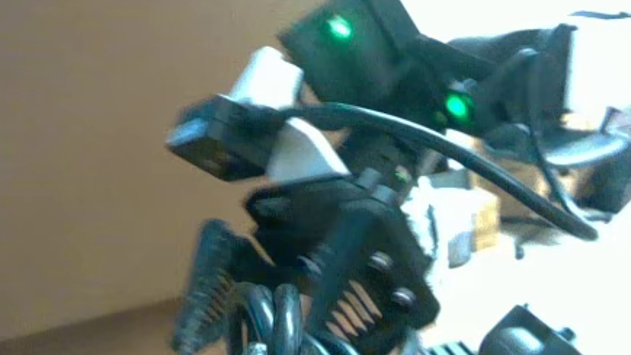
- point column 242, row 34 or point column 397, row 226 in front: point column 397, row 226
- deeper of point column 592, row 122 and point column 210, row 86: point column 592, row 122
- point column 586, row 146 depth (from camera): 222.7 centimetres
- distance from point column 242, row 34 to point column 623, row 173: 250.3 centimetres
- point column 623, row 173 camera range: 257.5 centimetres
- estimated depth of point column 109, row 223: 82.9 centimetres
